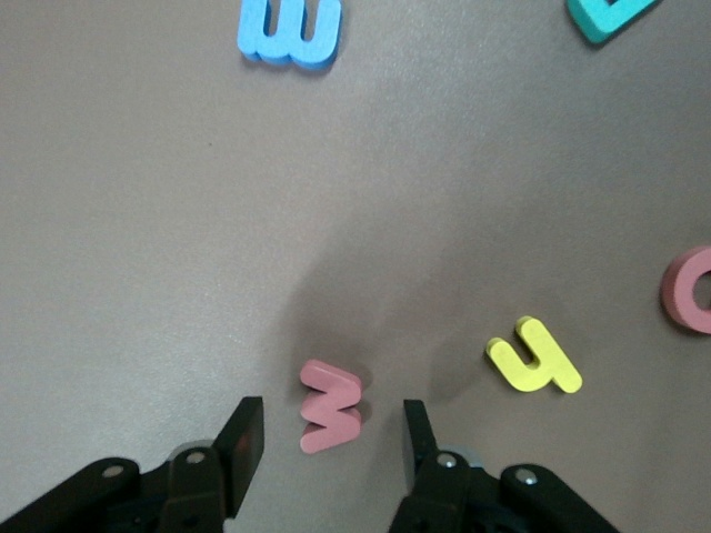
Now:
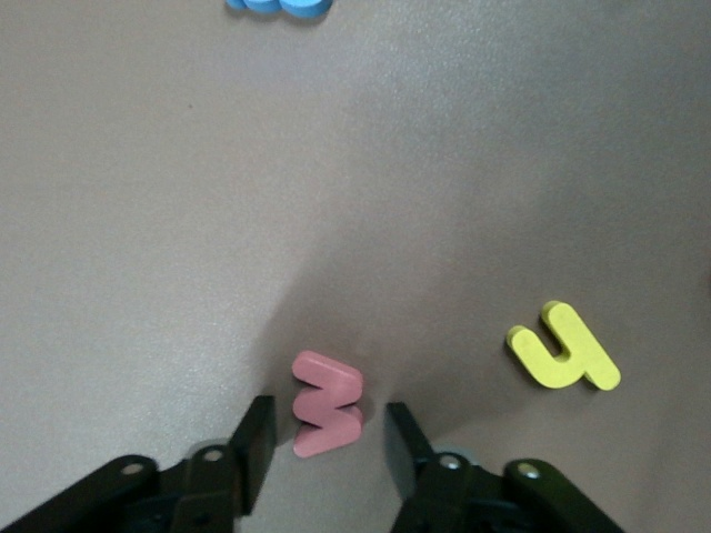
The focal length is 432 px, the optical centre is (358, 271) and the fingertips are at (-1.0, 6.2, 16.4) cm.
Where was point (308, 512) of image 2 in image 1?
[312, 502]
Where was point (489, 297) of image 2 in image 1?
[471, 312]
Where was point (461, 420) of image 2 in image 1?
[447, 419]
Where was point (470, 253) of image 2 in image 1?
[455, 275]
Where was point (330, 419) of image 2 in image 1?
[333, 419]
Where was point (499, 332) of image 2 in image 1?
[479, 343]
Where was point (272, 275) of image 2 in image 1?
[282, 293]
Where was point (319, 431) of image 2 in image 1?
[323, 430]
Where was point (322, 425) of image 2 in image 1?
[326, 425]
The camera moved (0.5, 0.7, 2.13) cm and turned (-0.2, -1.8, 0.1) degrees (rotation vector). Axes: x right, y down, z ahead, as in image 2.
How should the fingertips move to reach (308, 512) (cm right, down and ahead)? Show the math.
Same point in image 1: (312, 502)
Lens distortion: small
Without the rotation = (312, 502) rotated by (0.2, 1.8, -0.1) degrees = (326, 499)
Shift in x = 326 - 308 = 18 px
Pixels from centre = 326 - 358 = -32 px
Depth = (focal length · move right - pixels from centre · move ahead) / shift = (432 · 0.5 - (-32) · 2.13) / 18 = (216 - (-68.16)) / 18 = 284.16 / 18 = 15.8 cm
Right of the camera = (x - centre x) · depth / focal length = (308 - 358) · 15.8 / 432 = -1.8 cm
Down from the camera = (y - centre y) · depth / focal length = (512 - 271) · 15.8 / 432 = 8.8 cm
Offset = (right, down, depth) - fingertips = (-1.8, 8.8, 15.8) - (-1.0, 6.2, 16.4) = (-0.8, 2.6, -0.6) cm
If I closed now, would that point be between the fingertips? no
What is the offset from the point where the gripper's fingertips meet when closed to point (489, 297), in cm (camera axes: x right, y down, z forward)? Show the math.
Same point in image 1: (471, 312)
Lens distortion: small
Without the rotation = (471, 312) rotated by (0.2, 1.8, -0.1) degrees = (486, 311)
Shift in y = 311 - 297 = 14 px
Pixels from centre = 311 - 271 = 40 px
Depth = (focal length · move down - pixels from centre · move ahead) / shift = (432 · 0.7 - 40 · 2.13) / 14 = (302.4 - 85.2) / 14 = 217.2 / 14 = 15.5 cm
Right of the camera = (x - centre x) · depth / focal length = (489 - 358) · 15.5 / 432 = 4.7 cm
Down from the camera = (y - centre y) · depth / focal length = (297 - 271) · 15.5 / 432 = 0.9 cm
Offset = (right, down, depth) - fingertips = (4.7, 0.9, 15.5) - (-1.0, 6.2, 16.4) = (5.7, -5.3, -0.9) cm
If I closed now, would that point be between the fingertips? no
